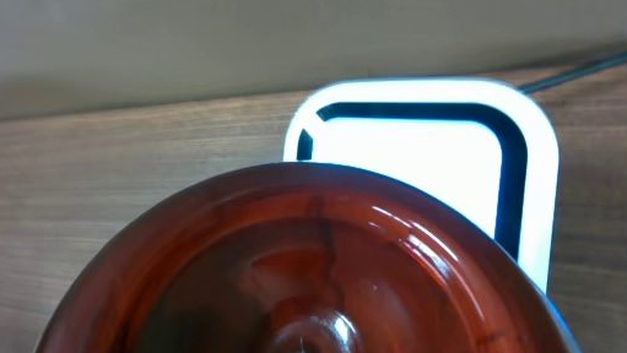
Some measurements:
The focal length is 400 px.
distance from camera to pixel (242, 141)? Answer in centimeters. 28.1
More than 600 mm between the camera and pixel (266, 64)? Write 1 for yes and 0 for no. 0
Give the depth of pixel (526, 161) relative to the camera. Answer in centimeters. 11.8
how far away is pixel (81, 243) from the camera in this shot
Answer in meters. 0.313
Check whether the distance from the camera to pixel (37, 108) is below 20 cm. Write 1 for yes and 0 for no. 0
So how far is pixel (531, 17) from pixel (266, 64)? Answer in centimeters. 15.3
